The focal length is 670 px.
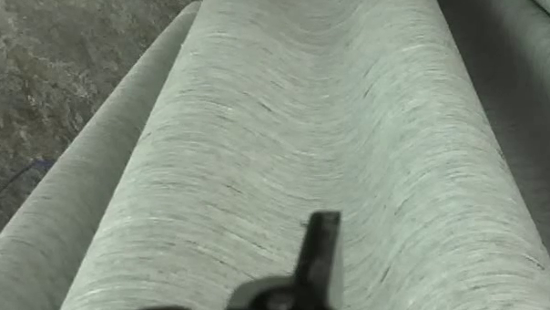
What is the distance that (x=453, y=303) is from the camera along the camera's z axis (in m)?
0.314

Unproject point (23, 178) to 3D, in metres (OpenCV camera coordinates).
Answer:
(-0.611, 0.057, 1.789)

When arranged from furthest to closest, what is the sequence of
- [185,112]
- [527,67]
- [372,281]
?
[527,67] > [185,112] > [372,281]

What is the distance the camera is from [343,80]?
0.672 metres

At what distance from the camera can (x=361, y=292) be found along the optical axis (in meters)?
0.412

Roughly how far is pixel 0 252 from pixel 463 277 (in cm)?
42.3

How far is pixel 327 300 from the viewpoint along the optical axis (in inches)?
5.10

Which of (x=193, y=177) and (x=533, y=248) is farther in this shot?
(x=193, y=177)

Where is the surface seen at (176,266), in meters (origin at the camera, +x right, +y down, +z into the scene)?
(-0.055, 0.064, 0.400)

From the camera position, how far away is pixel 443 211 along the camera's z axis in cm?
37.3

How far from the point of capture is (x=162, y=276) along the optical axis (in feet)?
1.282

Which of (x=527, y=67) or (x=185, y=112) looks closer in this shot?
(x=185, y=112)

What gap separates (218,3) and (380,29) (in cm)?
20.7

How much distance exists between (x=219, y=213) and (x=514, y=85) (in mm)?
456

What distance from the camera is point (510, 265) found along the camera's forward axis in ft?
1.048

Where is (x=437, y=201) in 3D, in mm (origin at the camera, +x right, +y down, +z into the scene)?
(95, 28, 383)

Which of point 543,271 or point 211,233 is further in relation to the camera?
point 211,233

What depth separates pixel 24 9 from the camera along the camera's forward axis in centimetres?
157.3

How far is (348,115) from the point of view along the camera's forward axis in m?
0.608

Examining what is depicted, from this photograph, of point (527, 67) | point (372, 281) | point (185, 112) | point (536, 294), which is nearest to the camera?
point (536, 294)

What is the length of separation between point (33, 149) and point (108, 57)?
32.4 cm

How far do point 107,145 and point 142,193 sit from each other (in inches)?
12.49

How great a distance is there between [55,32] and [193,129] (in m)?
1.168
